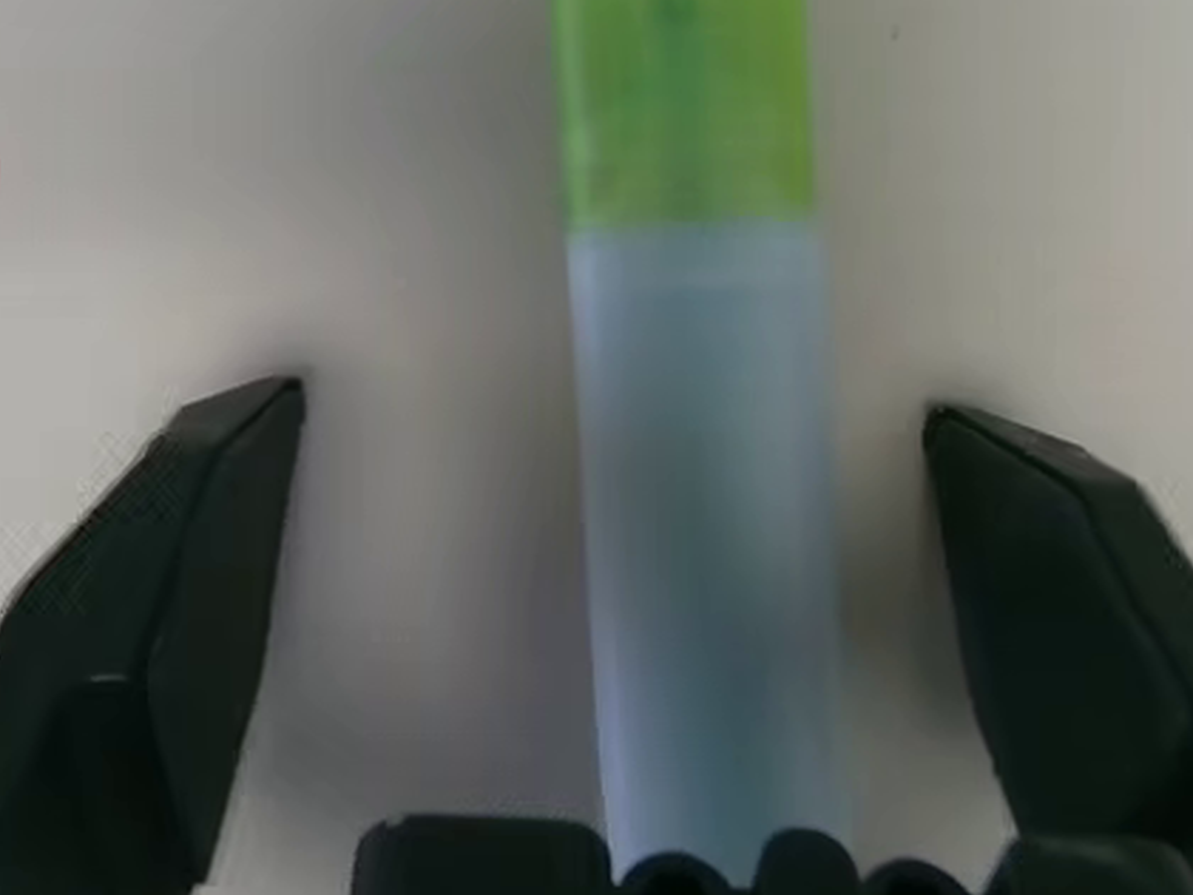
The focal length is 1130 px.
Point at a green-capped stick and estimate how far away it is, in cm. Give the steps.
Position in the image: (688, 331)
Opposite edges: (577, 385), (821, 370)
Size in the image = sqrt((821 - 577)^2 + (385 - 370)^2) = 244 px
Real size: about 2.4 cm
Distance from the camera = focal length * real size / size in the image = 1130 * 2.4 / 244 = 11.1 cm
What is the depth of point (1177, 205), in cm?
11.6
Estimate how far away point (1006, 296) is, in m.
0.118
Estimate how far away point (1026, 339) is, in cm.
11.8
